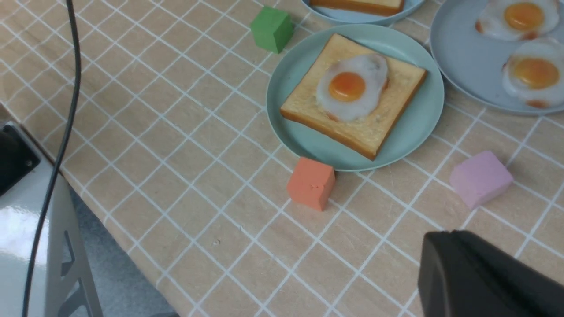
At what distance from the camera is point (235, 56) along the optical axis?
19.59 inches

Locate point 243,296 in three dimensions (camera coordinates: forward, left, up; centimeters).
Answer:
(37.3, 4.4, -12.2)

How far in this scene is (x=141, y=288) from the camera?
3.778 feet

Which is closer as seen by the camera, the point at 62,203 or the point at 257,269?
the point at 257,269

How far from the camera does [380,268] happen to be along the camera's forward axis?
0.363 meters

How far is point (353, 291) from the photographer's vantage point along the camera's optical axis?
35.9cm

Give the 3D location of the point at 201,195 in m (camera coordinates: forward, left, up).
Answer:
(0.424, 0.095, -0.031)

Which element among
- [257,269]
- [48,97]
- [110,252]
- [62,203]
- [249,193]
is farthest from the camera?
[110,252]

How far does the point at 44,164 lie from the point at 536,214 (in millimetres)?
520

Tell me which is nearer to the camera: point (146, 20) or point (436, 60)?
point (436, 60)

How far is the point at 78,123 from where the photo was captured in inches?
19.41

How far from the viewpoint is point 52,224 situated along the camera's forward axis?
0.461 metres

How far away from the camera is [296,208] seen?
40.0cm

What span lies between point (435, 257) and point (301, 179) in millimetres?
281

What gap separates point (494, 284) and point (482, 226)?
1.023 feet

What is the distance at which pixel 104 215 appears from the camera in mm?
435

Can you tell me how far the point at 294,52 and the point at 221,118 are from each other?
0.375 feet

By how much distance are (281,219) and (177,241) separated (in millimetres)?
109

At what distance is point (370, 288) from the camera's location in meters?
0.357

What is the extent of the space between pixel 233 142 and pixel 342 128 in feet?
0.404

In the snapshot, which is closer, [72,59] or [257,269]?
[257,269]

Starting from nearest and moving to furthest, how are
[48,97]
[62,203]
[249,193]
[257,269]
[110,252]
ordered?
1. [257,269]
2. [249,193]
3. [62,203]
4. [48,97]
5. [110,252]

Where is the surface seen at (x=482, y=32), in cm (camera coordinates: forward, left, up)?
(44.5, -21.2, 14.8)
